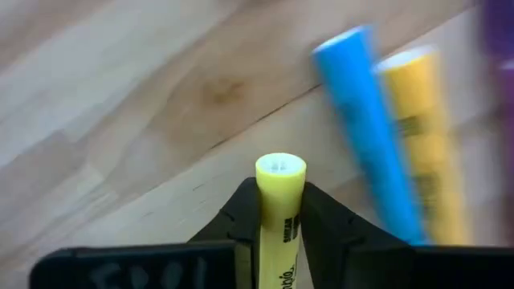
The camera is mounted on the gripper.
you're the gripper. is the blue marker at pixel 369,128 less than 0.02 meters from your fingertips?
(A) No
(B) Yes
A
how to center the jaws on the yellow-orange marker at pixel 422,137? left or right, up or down, how much
(A) right: 0.05 meters / up: 0.02 meters
(B) right: 0.05 meters / down: 0.02 meters
(C) left: 0.05 meters / down: 0.02 meters
(D) left: 0.05 meters / up: 0.02 meters
A
In this image, how far are the gripper's fingertips from the bright yellow marker at pixel 279,210?
(A) 0.04 meters
(B) 0.03 meters
(C) 0.02 meters
C
What's the distance from my viewpoint to the yellow-orange marker at pixel 422,137?
(A) 0.05 meters
(B) 0.10 meters
(C) 0.07 meters
B
